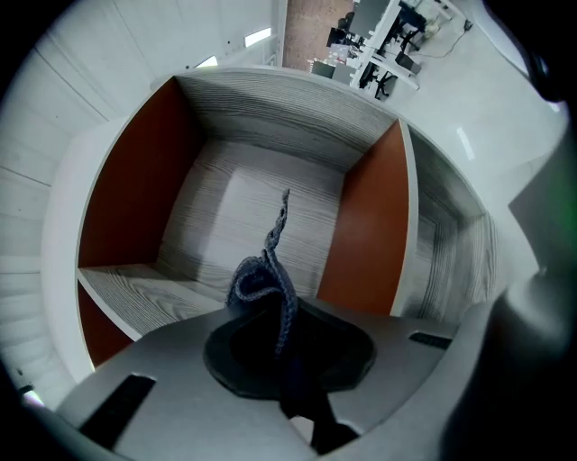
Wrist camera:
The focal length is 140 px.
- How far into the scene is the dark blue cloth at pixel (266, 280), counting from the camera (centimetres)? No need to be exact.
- around 9cm
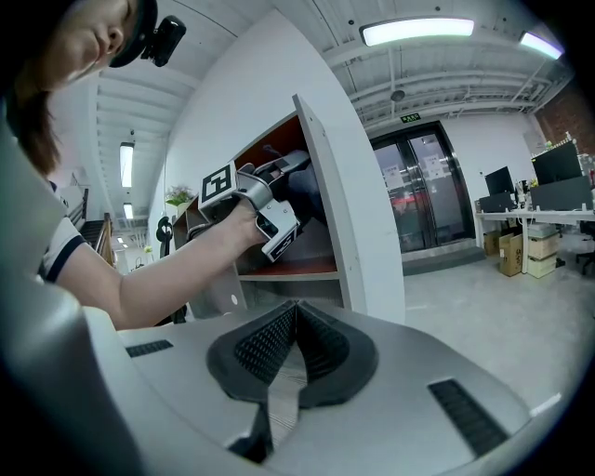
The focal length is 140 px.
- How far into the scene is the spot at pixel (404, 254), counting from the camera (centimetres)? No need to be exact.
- around 216cm
